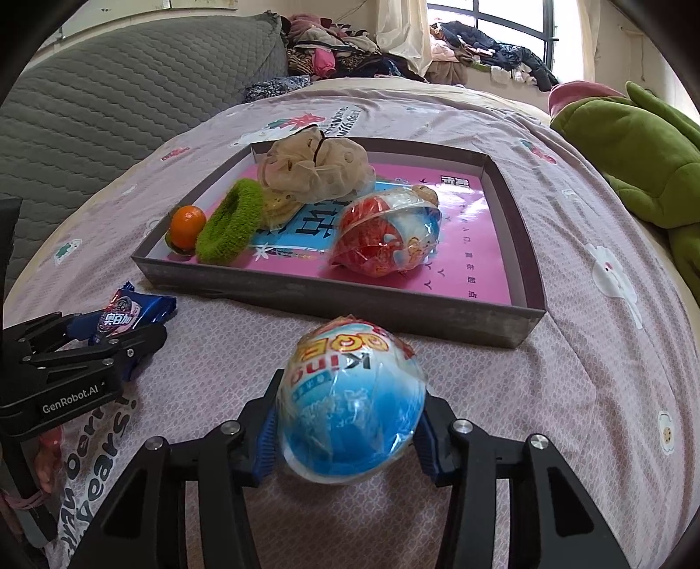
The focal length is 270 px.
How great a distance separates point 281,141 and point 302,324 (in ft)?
0.477

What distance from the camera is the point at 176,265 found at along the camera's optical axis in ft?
0.516

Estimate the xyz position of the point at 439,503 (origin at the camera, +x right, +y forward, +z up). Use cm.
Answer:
(3.9, 8.6, -8.3)

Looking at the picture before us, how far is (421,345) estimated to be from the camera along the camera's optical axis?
0.140 m

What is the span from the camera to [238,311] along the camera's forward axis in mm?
161

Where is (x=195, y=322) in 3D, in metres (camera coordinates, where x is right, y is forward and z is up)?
(-0.101, 0.158, -0.011)

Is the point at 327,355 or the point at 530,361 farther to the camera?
the point at 530,361

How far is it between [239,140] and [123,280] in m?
0.332

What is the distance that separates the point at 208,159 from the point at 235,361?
37.3 cm

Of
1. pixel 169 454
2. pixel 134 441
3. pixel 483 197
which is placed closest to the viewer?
pixel 169 454

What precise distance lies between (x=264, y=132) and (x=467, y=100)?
766mm

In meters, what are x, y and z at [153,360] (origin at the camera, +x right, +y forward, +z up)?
(-0.128, 0.142, -0.036)

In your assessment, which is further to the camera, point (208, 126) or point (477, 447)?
point (208, 126)

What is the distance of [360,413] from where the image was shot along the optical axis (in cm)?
6.7

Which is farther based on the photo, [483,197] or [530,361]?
[483,197]

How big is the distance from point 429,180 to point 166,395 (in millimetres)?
291

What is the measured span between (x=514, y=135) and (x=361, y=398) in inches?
21.64

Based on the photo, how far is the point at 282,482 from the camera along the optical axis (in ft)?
0.310

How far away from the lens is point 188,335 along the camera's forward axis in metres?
0.152

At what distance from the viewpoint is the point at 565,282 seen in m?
0.159

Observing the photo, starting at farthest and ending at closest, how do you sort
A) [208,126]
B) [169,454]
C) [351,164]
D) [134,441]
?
[208,126] → [351,164] → [134,441] → [169,454]

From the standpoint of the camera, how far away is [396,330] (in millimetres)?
147

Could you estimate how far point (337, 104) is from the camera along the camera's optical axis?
49.4 cm
